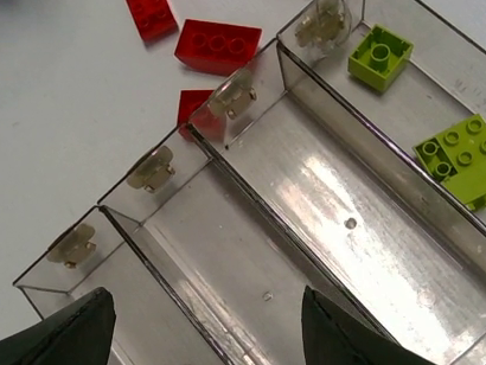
| breadth of the small green studded plastic brick seen at x=381, y=57 (cm) | 3.6 |
